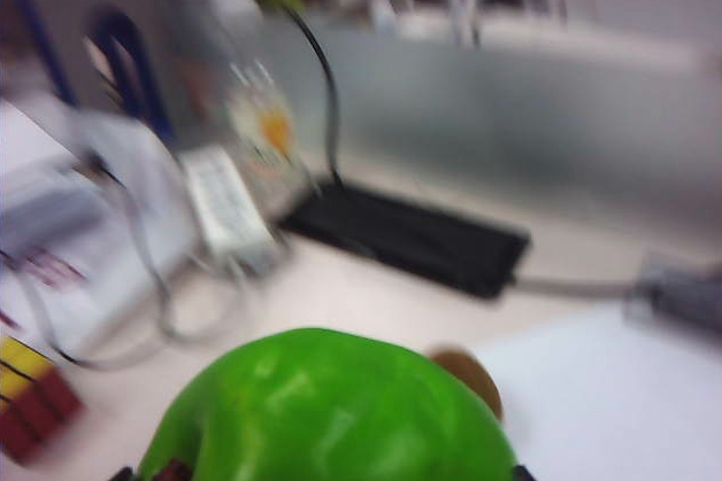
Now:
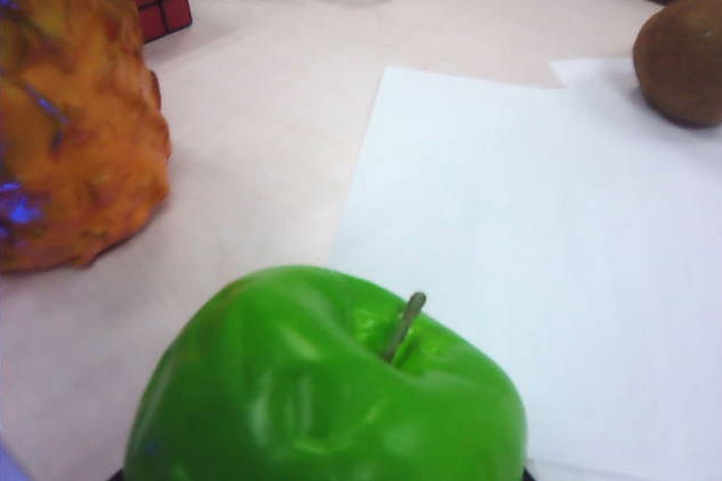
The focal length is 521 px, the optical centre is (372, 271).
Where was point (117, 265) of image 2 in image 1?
out of view
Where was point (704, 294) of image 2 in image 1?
out of view
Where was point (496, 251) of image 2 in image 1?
out of view
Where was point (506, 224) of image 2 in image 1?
out of view
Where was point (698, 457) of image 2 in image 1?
out of view
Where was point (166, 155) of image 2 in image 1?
out of view
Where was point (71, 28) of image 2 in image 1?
out of view
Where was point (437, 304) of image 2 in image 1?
out of view
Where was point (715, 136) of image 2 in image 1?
hidden
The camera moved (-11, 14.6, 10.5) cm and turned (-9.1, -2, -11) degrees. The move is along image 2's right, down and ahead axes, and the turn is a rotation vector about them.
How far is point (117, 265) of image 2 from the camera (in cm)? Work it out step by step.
Same point in image 1: out of view, so can't triangulate
Depth ~ 19.6 cm
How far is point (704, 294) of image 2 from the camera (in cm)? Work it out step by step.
Same point in image 1: out of view, so can't triangulate
Depth ~ 20.3 cm
